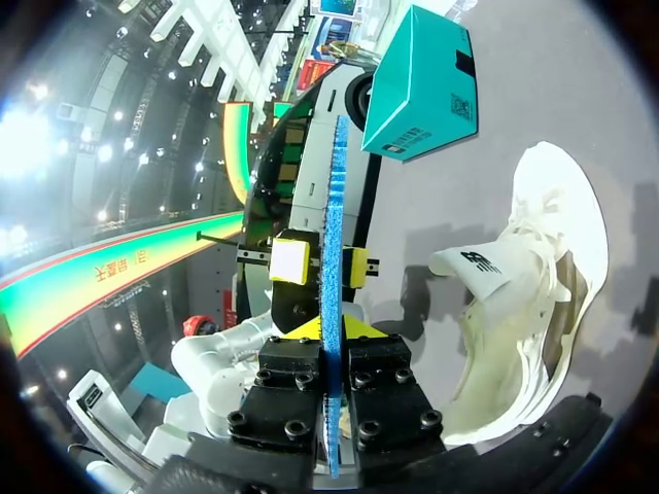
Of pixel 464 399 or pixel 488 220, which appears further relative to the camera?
pixel 488 220

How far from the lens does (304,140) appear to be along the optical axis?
2.465 m

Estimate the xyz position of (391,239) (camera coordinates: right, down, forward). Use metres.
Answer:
(0.177, 0.008, 0.662)

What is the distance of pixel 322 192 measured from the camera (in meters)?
2.554

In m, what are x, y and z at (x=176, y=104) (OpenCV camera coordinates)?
(-4.428, -3.717, 4.068)

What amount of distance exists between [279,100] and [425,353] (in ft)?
21.417

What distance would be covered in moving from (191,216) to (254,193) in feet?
11.697

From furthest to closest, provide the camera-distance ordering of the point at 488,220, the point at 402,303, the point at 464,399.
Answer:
the point at 402,303, the point at 488,220, the point at 464,399

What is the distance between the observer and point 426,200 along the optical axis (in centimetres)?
46.7

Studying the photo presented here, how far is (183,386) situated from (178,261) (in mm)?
3993

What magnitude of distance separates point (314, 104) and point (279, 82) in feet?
13.448

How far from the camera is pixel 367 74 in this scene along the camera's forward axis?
7.654 feet

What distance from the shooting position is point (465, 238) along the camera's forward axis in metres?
0.310

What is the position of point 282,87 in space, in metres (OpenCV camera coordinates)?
(-1.481, -4.263, 5.084)

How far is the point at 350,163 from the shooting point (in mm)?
2516

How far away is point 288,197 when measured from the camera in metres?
2.606

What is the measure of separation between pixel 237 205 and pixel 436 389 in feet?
18.184

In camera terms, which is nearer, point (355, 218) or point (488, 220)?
point (488, 220)

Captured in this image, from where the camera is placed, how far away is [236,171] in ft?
15.755

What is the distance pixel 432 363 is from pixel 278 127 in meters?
2.747

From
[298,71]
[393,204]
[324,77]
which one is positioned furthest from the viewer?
[298,71]

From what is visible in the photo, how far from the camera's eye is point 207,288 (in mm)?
5072
